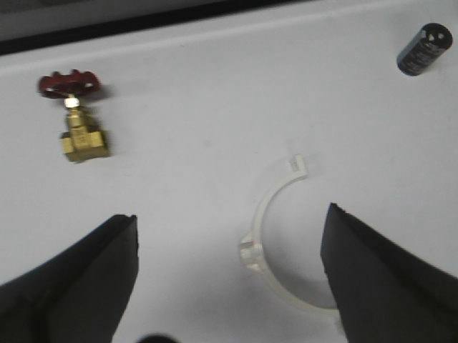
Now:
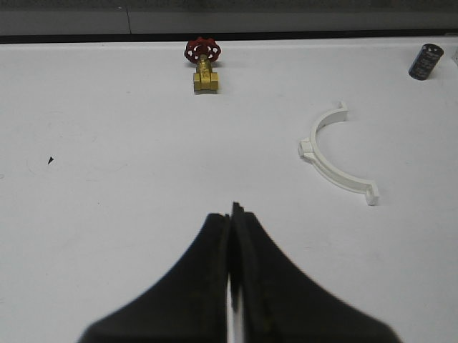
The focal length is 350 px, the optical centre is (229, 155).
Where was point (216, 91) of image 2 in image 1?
[106, 153]
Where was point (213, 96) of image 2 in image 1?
[103, 162]
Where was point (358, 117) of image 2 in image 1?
[322, 168]
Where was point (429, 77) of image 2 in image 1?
[427, 70]
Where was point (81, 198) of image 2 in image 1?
out of view
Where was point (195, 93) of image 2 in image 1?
[73, 161]
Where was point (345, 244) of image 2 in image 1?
out of view
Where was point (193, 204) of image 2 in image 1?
out of view
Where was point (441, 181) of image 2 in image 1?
hidden
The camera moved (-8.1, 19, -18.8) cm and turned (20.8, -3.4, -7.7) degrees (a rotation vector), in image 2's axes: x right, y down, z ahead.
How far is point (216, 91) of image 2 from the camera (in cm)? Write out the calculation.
Match in image 1: (106, 153)
Lens distortion: small
Corrected for the turn = (106, 153) rotated by (-20.8, 3.4, 7.7) degrees = (115, 268)
Shift in y = 268 - 91 = 177 px
Pixels from centre = 268 - 155 = 113 px
Depth = (focal length * move down - pixels from centre * move ahead) / shift = (350 * 19 - 113 * (-18.8)) / 177 = (6650 - (-2124.4)) / 177 = 8774.4 / 177 = 49.6 cm
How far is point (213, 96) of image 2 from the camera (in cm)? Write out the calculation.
Match in image 1: (103, 162)
Lens distortion: small
Corrected for the turn = (103, 162) rotated by (-20.8, 3.4, 7.7) degrees = (110, 277)
Shift in y = 277 - 96 = 181 px
Pixels from centre = 277 - 155 = 122 px
Depth = (focal length * move down - pixels from centre * move ahead) / shift = (350 * 19 - 122 * (-18.8)) / 181 = (6650 - (-2293.6)) / 181 = 8943.6 / 181 = 49.4 cm
